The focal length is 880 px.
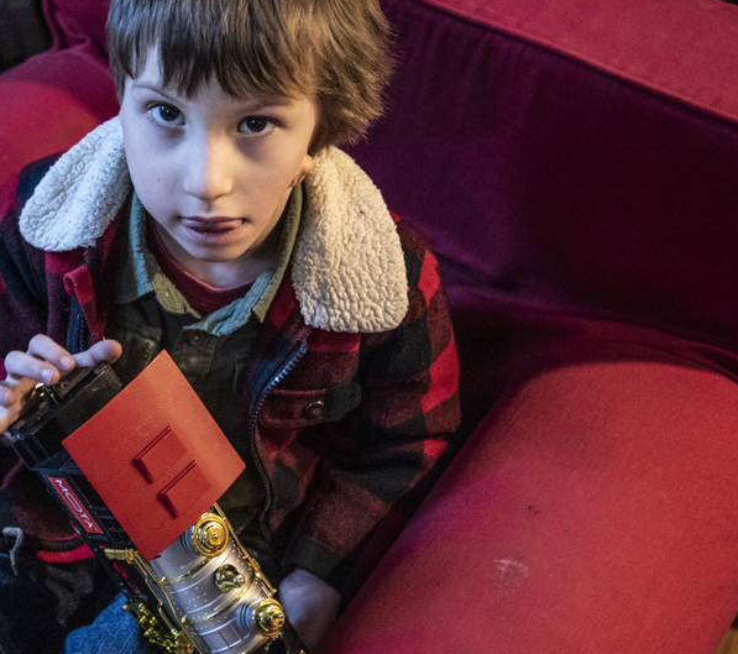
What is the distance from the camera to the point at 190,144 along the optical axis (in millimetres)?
639

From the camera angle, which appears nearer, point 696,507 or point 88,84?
point 696,507

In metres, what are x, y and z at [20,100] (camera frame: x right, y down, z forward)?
(-0.43, -0.28, 1.06)

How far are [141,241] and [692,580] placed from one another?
57cm

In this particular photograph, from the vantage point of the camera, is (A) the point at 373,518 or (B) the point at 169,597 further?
(A) the point at 373,518

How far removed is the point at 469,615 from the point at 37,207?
517 mm

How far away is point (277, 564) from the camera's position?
0.89 m

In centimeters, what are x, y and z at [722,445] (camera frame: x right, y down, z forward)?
(32, 11, 83)

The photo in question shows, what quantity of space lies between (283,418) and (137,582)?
0.20 meters

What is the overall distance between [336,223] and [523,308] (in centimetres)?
27

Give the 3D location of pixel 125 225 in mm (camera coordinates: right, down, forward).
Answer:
(-230, -96, 822)

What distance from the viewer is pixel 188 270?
83cm

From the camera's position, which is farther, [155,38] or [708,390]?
[708,390]

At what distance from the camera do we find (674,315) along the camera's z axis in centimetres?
89

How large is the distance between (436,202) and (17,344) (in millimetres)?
458

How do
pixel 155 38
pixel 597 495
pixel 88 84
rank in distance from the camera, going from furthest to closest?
pixel 88 84, pixel 597 495, pixel 155 38

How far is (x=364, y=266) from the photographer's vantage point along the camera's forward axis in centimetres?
79

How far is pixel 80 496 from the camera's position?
614mm

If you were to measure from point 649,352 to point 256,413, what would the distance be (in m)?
0.39

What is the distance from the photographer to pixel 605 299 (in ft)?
3.03

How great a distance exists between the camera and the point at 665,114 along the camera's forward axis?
0.79 metres

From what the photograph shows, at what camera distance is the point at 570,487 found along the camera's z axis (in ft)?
2.57

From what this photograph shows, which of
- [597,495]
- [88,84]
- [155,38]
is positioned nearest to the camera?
[155,38]
